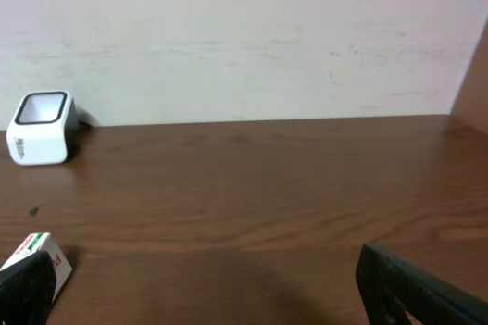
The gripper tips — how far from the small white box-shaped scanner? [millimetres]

450 millimetres

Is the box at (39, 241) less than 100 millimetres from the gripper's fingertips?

no

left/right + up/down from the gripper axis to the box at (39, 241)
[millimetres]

left 143 millimetres; down 99 millimetres

